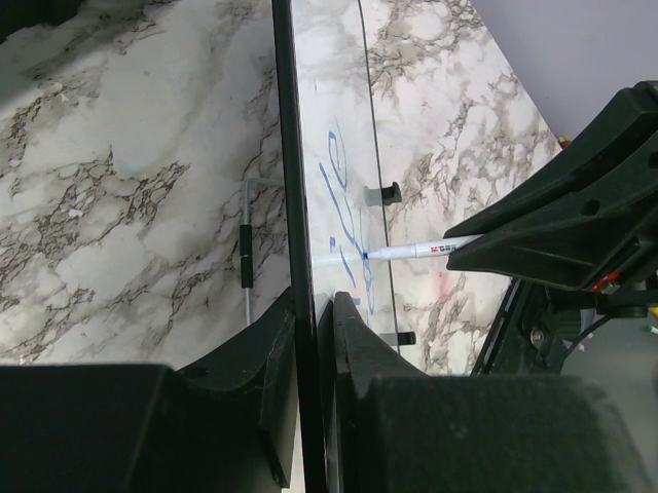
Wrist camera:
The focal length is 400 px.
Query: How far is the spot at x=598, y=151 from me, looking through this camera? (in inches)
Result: Looks like 7.8 in.
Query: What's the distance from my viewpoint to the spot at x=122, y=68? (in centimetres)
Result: It's roughly 31.4 cm from the lens.
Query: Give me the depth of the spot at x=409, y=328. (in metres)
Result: It's roughly 0.435 m from the lens.
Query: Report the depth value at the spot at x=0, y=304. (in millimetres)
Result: Maybe 248 mm.
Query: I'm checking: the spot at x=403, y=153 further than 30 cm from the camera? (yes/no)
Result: yes
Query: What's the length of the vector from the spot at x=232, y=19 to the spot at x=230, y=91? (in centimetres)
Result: I'd say 7.8 cm.
